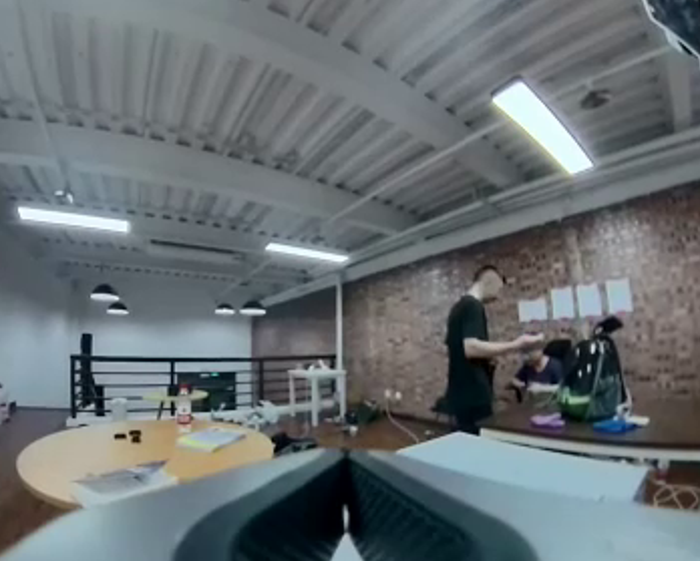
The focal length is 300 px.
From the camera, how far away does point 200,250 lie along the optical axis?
4.384 meters

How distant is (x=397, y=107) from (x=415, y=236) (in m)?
2.300

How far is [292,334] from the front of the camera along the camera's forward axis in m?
5.432

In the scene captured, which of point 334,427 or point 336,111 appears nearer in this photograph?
point 336,111

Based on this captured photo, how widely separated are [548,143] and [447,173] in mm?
1517

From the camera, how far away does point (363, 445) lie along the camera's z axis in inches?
118.58

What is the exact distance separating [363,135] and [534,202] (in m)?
1.896

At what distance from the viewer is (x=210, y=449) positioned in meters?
0.977

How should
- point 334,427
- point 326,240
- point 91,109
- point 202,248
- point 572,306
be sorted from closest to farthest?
point 91,109 < point 572,306 < point 334,427 < point 202,248 < point 326,240

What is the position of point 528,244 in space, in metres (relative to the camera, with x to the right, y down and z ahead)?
(1.926, -0.413, 3.061)

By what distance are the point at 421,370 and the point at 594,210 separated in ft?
9.141

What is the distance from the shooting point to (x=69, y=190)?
6.967ft

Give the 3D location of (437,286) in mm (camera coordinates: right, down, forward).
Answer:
(1156, 71, 3949)

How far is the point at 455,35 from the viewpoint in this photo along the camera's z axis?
5.127 ft

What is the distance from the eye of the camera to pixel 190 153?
2483 millimetres

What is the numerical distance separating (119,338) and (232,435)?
14.982 ft

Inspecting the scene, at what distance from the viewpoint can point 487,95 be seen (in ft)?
6.725

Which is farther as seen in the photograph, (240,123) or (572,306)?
(572,306)

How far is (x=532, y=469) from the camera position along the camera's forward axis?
0.987ft

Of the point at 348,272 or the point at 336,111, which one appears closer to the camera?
the point at 336,111

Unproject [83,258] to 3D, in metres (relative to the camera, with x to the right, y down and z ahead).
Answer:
(-4.155, -0.420, 3.834)

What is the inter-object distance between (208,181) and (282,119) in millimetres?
879

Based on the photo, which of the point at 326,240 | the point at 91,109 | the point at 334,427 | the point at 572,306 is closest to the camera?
the point at 91,109
